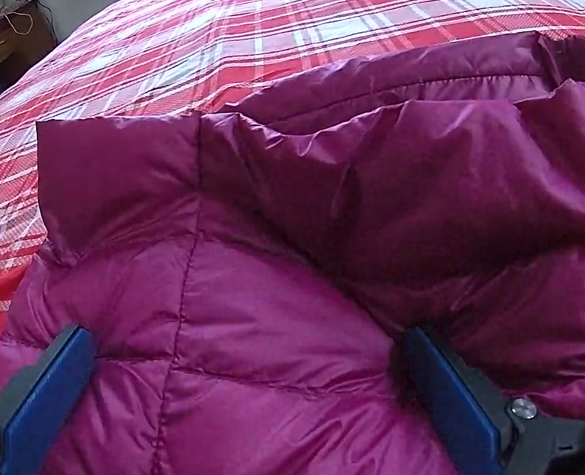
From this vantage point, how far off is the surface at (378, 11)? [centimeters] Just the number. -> 31.9
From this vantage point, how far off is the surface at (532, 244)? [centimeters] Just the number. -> 8.6
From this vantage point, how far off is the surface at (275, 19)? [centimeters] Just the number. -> 36.0
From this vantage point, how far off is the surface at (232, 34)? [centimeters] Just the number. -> 35.2
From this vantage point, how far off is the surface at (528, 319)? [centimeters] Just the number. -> 8.5
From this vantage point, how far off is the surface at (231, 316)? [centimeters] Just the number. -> 9.9
